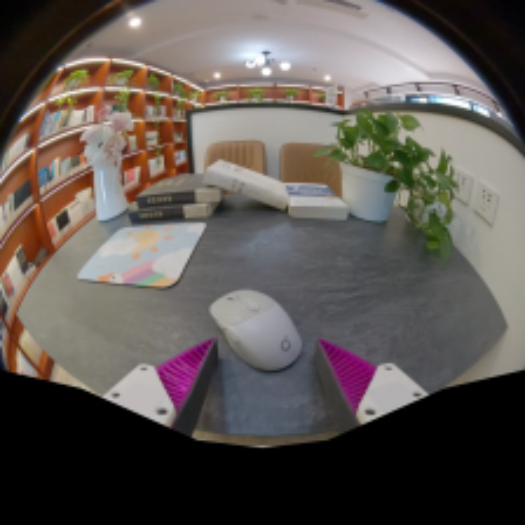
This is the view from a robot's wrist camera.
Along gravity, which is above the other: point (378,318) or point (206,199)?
Point (206,199).
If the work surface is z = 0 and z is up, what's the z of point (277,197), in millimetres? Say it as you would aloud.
Thirty-six millimetres.
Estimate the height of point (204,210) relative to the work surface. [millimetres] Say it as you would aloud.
Twenty millimetres.
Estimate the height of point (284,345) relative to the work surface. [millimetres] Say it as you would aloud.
Twenty-three millimetres.
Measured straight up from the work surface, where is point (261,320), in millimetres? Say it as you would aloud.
Thirty-eight millimetres.
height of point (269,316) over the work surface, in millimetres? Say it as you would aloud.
Thirty-seven millimetres.
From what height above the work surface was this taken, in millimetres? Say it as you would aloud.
One hundred eighty-eight millimetres.
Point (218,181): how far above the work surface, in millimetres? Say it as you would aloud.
Seventy-nine millimetres.
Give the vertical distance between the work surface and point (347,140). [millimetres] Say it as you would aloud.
One hundred eighty-nine millimetres.
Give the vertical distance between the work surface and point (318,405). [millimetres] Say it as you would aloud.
Zero millimetres.
